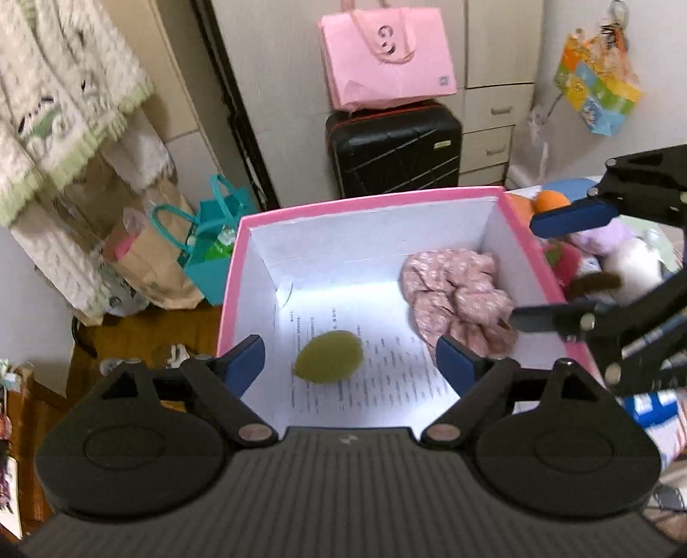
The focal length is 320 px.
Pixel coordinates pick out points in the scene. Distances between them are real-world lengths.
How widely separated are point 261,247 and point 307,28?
0.706m

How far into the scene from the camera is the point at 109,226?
36.21 inches

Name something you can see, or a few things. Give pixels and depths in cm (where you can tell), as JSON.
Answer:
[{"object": "pink box", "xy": [369, 199], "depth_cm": 22.8}, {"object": "green ball", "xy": [328, 356]}, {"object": "orange ball", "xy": [551, 199], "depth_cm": 31.3}, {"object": "teal bag", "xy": [214, 240], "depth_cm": 89.2}, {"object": "black suitcase", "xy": [393, 150], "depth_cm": 75.8}, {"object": "pink paper bag", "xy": [386, 60], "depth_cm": 66.4}]

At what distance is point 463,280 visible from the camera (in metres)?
0.245

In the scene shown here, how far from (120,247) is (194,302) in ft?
0.962

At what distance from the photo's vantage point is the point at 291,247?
0.260 metres

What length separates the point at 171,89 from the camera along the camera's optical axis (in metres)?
0.744

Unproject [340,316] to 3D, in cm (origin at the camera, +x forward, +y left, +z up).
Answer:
(29.0, 0.6, -4.7)

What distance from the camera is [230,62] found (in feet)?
2.176

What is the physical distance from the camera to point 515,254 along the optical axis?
21.0cm

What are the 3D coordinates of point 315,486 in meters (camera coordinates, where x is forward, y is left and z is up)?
(0.042, 0.005, -0.035)

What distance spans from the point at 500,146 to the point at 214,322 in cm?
128.1

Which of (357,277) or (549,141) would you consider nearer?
(357,277)

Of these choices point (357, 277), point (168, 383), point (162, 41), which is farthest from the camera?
point (162, 41)

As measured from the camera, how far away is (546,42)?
0.760m

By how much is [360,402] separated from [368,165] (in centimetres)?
64.9

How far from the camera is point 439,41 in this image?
2.121 feet
